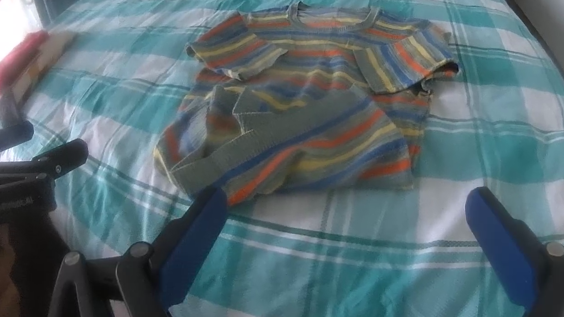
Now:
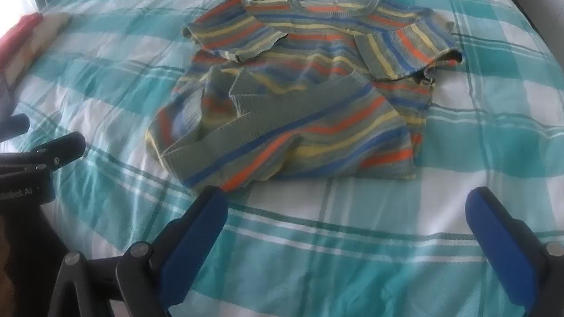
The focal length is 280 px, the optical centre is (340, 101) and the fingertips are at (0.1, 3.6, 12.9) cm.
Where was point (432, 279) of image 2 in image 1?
[432, 284]
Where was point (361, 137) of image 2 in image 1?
[360, 150]
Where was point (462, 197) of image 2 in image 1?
[460, 204]
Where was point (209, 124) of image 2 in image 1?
[215, 141]
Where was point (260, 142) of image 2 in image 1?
[263, 157]
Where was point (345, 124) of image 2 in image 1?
[345, 137]
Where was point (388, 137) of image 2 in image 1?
[386, 150]
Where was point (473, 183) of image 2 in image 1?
[471, 191]
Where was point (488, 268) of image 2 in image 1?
[486, 274]
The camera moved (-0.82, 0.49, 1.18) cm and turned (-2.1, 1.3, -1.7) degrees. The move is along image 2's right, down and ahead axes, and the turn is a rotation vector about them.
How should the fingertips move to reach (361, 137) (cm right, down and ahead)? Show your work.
Match in image 1: (360, 150)
Lens distortion: small
Without the rotation = (360, 150) rotated by (2.1, -1.3, 1.7) degrees = (352, 140)
Shift in x = 352 - 361 = -9 px, too small to triangulate
Depth ≈ 29.1 cm
Right of the camera = (x - centre x) * depth / focal length = (361 - 340) * 29.1 / 280 = 2.2 cm
Down from the camera = (y - centre y) * depth / focal length = (137 - 101) * 29.1 / 280 = 3.7 cm
From the fingertips = (right, down, depth) - fingertips = (2.2, 3.7, 29.1) - (0.1, 3.6, 12.9) = (2.1, 0.1, 16.2) cm
Is that point where the fingertips would close? no
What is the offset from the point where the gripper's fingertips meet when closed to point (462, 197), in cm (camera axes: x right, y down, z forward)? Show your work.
Match in image 1: (460, 204)
Lens distortion: significant, but it mostly cancels in the depth
Without the rotation = (460, 204) rotated by (2.1, -1.3, 1.7) degrees = (448, 195)
Shift in x = 448 - 462 = -14 px
Pixels from centre = 448 - 340 = 108 px
Depth = (focal length * move right - pixels from centre * move ahead) / shift = (280 * (-0.82) - 108 * 1.18) / (-14) = (-229.6 - 127.44) / (-14) = -357.04 / (-14) = 25.5 cm
Right of the camera ≈ 12.4 cm
Down from the camera ≈ 9.8 cm
From the fingertips = (right, down, depth) - fingertips = (12.4, 9.8, 25.5) - (0.1, 3.6, 12.9) = (12.3, 6.2, 12.6) cm
Is that point where the fingertips would close? no
